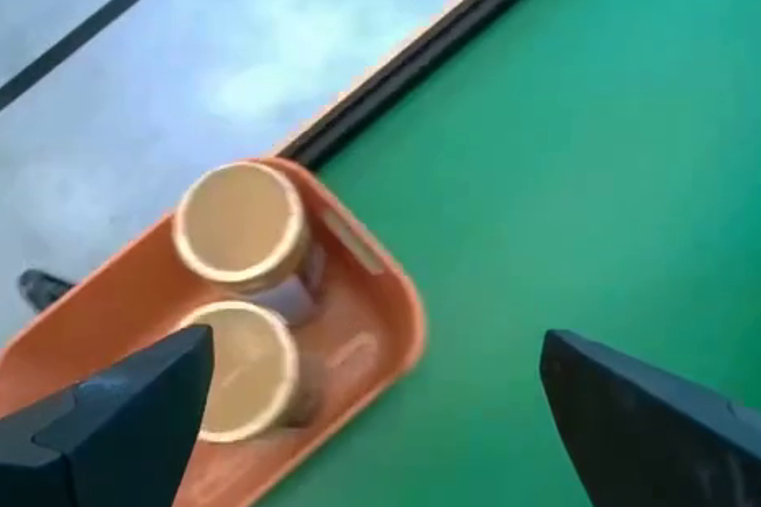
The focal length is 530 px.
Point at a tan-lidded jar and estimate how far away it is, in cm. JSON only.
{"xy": [246, 246], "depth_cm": 24.0}
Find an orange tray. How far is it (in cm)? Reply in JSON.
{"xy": [118, 312], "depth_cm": 30.5}
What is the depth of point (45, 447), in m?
0.06
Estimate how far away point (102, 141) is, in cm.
139.4
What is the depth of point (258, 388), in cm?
21.9
